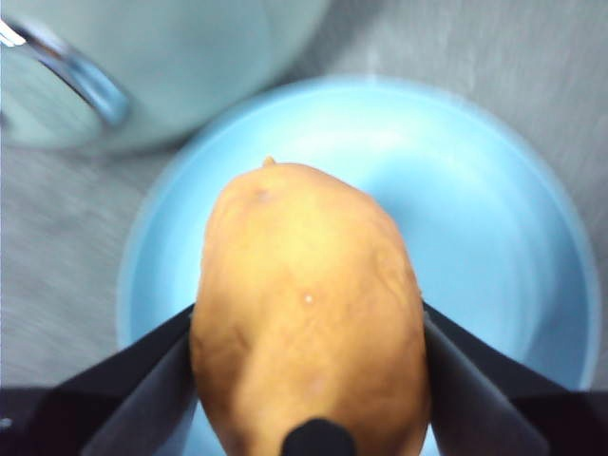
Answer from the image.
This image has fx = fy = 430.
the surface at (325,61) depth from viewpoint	10 inches
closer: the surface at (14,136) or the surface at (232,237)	the surface at (232,237)
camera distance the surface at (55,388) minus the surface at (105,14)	-3 inches
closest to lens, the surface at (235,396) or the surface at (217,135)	the surface at (235,396)
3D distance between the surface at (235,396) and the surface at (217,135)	6 inches
